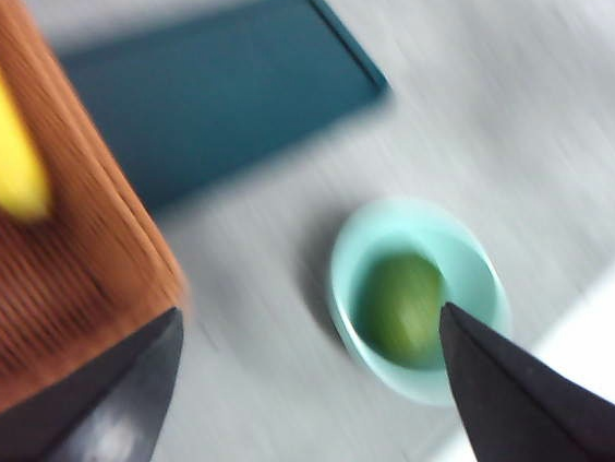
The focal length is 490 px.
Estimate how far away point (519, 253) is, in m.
0.425
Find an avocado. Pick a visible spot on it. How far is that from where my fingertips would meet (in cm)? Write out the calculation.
Where the fingertips would meet: at (317, 319), depth: about 12.3 cm
Avocado: at (401, 305), depth: about 31.6 cm
Forward = object depth - fingertip depth = 31.6 - 12.3 = 19.3 cm
Right of the fingertips: about 5.5 cm
Down from the fingertips: about 3.7 cm
Straight-line distance = sqrt(forward^2 + right^2 + down^2) = sqrt(19.3^2 + 5.5^2 + 3.7^2) = 20.4 cm
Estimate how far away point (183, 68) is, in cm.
39.3
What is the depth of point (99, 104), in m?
0.355
